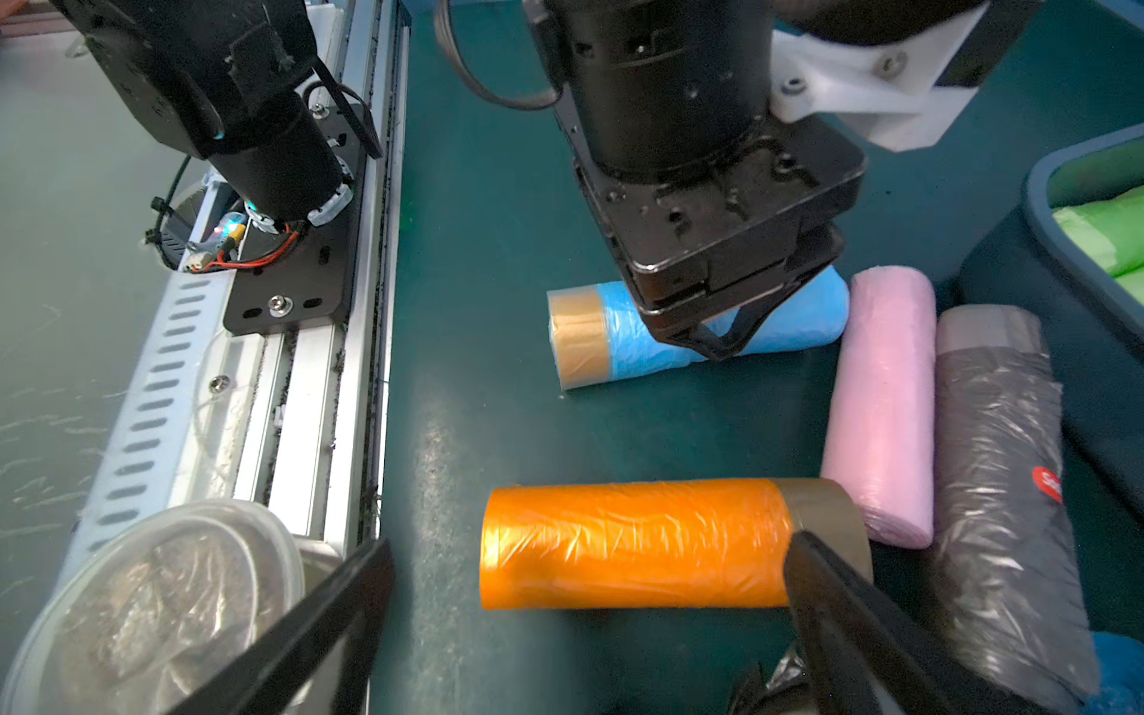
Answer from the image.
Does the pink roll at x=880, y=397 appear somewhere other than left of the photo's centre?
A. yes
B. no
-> A
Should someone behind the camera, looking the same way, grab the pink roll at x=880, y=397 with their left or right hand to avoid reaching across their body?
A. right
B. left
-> A
